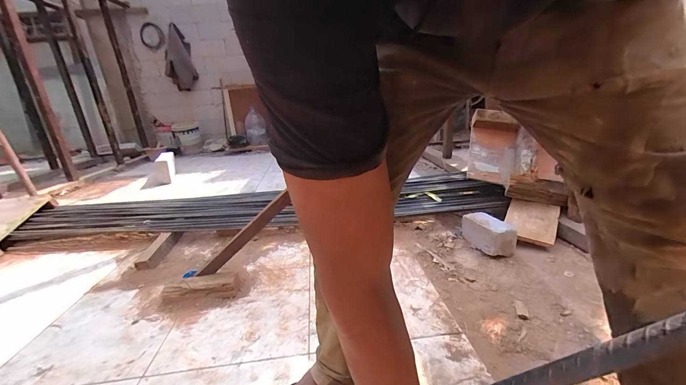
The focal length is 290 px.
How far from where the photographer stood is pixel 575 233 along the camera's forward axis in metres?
1.105

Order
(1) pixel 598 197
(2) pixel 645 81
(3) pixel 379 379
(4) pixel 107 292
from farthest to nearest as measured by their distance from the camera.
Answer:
(4) pixel 107 292 > (1) pixel 598 197 > (2) pixel 645 81 > (3) pixel 379 379

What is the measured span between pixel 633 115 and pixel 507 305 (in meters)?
0.672

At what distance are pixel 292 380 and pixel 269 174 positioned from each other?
7.544 ft

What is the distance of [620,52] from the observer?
1.069 ft

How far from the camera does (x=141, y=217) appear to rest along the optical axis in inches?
56.55

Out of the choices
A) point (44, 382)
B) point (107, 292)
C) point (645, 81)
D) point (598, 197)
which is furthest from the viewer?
point (107, 292)

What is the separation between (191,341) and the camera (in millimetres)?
785

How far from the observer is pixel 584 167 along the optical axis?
375 millimetres

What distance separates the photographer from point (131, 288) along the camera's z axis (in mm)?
1031

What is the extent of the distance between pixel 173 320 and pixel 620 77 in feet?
3.600

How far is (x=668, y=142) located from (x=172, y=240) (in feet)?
5.086

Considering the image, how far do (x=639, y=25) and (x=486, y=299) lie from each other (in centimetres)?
76.4

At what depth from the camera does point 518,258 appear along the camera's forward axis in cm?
106.6

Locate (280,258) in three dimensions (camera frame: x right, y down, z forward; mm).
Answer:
(-254, 269, 1194)

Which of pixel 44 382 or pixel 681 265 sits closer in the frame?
pixel 681 265

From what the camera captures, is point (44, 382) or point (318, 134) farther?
point (44, 382)

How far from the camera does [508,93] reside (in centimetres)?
37.9

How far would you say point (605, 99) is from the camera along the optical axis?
1.108ft

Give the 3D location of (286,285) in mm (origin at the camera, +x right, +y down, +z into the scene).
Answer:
(-195, 318, 1006)

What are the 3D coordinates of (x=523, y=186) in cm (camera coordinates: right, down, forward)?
(75.5, -2.4, 122.2)

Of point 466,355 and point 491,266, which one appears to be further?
point 491,266

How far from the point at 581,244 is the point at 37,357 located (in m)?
1.683
